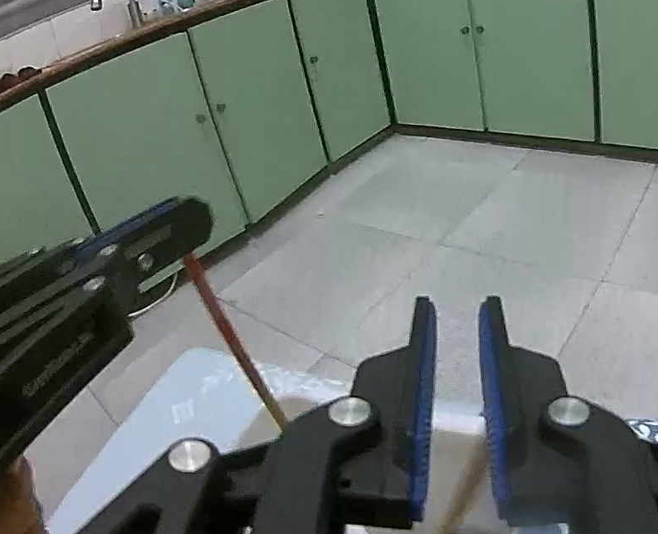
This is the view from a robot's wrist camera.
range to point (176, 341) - 145 centimetres
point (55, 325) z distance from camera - 11 centimetres
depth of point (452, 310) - 125 centimetres
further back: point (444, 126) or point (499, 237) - point (444, 126)
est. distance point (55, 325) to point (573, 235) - 144 centimetres
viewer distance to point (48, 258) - 18 centimetres
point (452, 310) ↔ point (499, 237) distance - 33 centimetres
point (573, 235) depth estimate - 134 centimetres
